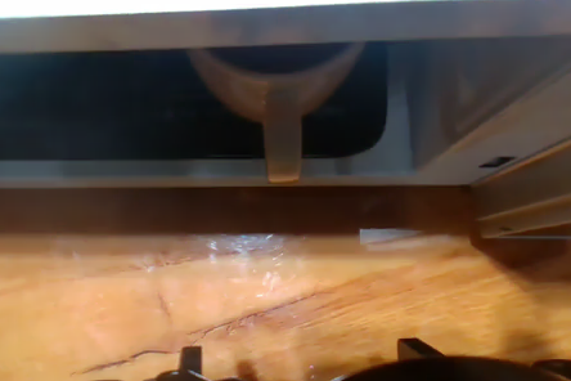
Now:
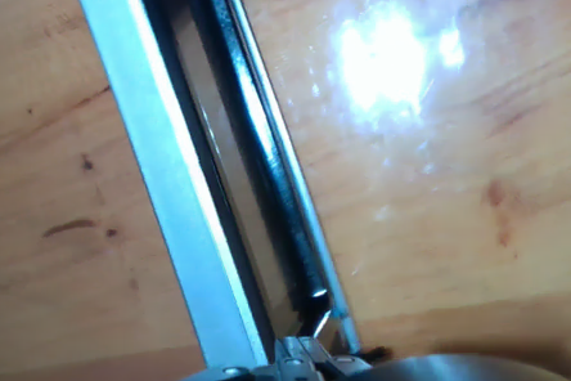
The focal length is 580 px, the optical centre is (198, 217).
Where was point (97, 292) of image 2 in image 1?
out of view
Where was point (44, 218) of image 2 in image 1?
out of view
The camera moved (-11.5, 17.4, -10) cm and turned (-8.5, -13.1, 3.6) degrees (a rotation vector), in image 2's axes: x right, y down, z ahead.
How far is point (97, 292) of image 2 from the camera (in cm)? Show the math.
Same point in image 1: out of view, so can't triangulate
Depth ≈ 59.3 cm
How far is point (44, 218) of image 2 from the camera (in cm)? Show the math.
Same point in image 1: out of view, so can't triangulate
Depth ≈ 60.8 cm
